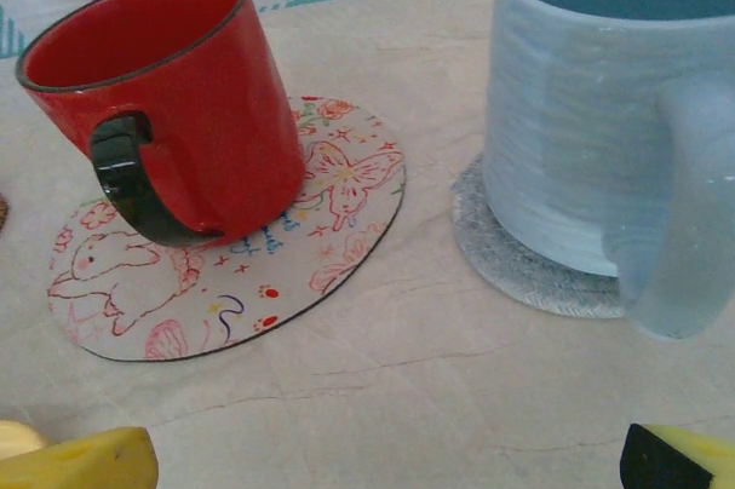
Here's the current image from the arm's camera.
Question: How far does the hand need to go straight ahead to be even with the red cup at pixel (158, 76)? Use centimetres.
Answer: 9.4 cm.

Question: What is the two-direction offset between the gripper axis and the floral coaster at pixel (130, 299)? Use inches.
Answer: 4.5 in to the left and 1.2 in down.

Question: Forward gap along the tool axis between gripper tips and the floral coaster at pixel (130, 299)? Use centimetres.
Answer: 11.4 cm.

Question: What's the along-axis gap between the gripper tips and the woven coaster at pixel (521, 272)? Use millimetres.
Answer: 88 mm.

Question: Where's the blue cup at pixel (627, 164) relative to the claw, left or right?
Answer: Right.

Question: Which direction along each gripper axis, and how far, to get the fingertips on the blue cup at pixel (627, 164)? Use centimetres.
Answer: 6.3 cm to the right, 4.3 cm up and 5.7 cm forward.

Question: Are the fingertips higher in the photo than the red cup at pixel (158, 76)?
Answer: No.

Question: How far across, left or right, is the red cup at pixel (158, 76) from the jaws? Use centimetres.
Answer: 7.3 cm to the left.

